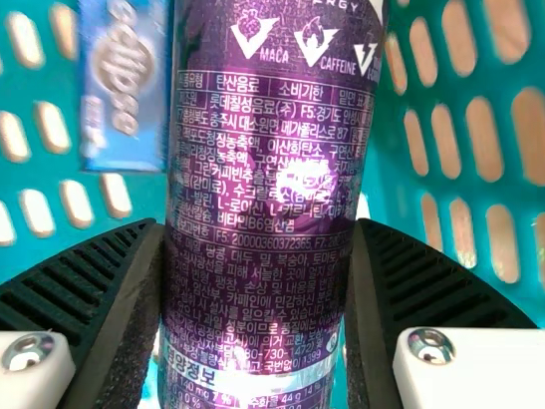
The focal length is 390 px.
Q1. Could you tell me how far apart the spot at pixel (x=340, y=222) and the purple can at (x=262, y=162) really are (centimeters)? No need to be exact.
A1. Just about 3 centimetres.

Q2. Could you tell me how far apart the spot at pixel (x=271, y=231) and the spot at pixel (x=223, y=375) really are (centimeters)? No need to be exact.
A2. Just about 4 centimetres.

Q3. Could you tell me how far apart the spot at pixel (x=416, y=201) and the spot at pixel (x=10, y=146) really are (centimeters)? No need to be exact.
A3. Just about 18 centimetres.

